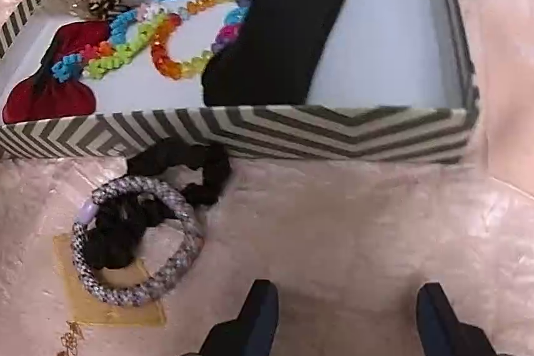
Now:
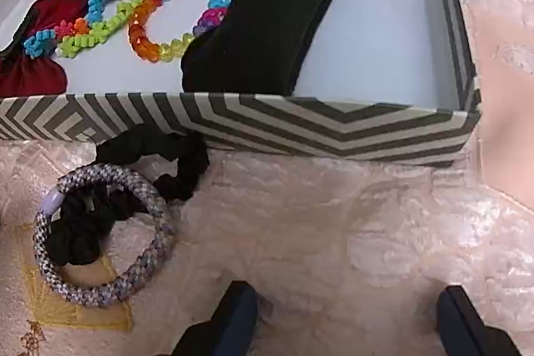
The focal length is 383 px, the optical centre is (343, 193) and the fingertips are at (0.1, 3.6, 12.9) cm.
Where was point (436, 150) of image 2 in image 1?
[441, 147]
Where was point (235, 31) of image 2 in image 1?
[249, 46]
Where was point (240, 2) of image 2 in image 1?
[253, 17]
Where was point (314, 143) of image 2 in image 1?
[326, 147]
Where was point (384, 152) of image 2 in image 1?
[392, 151]
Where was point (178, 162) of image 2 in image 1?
[203, 171]
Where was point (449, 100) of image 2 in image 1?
[453, 98]
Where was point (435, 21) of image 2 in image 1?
[440, 22]
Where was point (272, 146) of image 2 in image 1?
[288, 152]
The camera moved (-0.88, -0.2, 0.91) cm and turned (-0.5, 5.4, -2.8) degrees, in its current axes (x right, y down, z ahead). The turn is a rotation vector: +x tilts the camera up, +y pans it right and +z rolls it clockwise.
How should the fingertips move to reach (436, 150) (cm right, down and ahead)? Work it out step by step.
Same point in image 1: (441, 147)
Lens distortion: small
Without the rotation = (441, 147) rotated by (0.5, -5.4, 2.8) degrees = (406, 148)
Parallax in x = 406 − 436 = -30 px
Pixels from centre = 406 − 343 = 63 px
Depth = (focal length × move right − pixels from centre × move ahead) ÷ parallax = (383 × (-0.88) − 63 × 0.91) ÷ (-30) = (-337.04 − 57.33) ÷ (-30) = -394.37 ÷ (-30) = 13.1 cm
Right of the camera = (x − centre x) × depth ÷ focal length = (436 − 343) × 13.1 ÷ 383 = 3.2 cm
Down from the camera = (y − centre y) × depth ÷ focal length = (150 − 193) × 13.1 ÷ 383 = -1.5 cm
Offset = (right, down, depth) − fingertips = (3.2, -1.5, 13.1) − (0.1, 3.6, 12.9) = (3.1, -5.1, 0.2) cm
Is that point where the fingertips would close? no
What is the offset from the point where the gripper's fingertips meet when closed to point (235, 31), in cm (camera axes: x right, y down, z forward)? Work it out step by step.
Same point in image 1: (249, 46)
Lens distortion: too large to triangulate
Estimated depth ≈ 14.0 cm
Right of the camera ≈ -4.3 cm
Down from the camera ≈ -6.5 cm
Offset = (right, down, depth) − fingertips = (-4.3, -6.5, 14.0) − (0.1, 3.6, 12.9) = (-4.4, -10.1, 1.1) cm
Is that point where the fingertips would close? no
